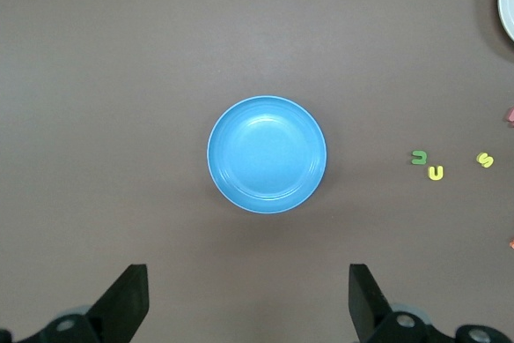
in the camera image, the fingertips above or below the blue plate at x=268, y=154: below
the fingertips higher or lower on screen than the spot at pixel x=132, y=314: higher
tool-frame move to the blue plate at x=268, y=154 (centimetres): 0.4 to the right / 0.4 up / 42.2 forward
